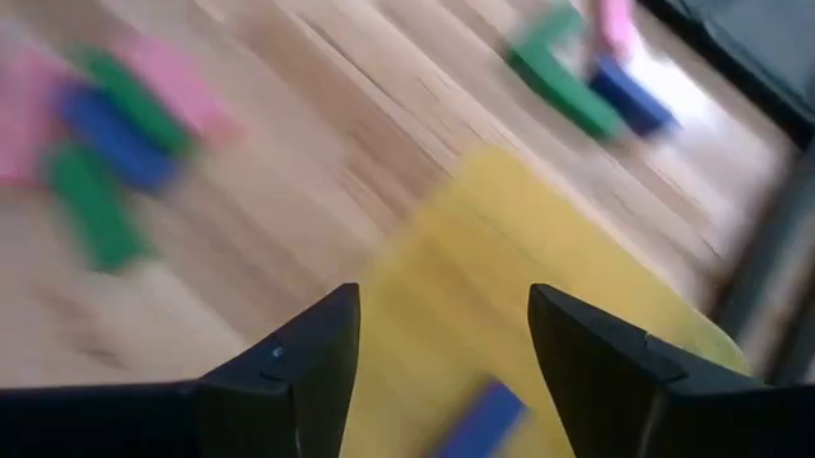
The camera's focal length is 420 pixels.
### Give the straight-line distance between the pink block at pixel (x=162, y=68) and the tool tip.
approx. 9.6 in

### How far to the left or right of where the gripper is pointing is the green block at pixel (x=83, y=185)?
7.7 in to the left

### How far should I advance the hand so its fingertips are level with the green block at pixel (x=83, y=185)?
approx. 4.9 in

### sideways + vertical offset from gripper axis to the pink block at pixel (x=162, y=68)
6.5 in to the left; 2.4 in up

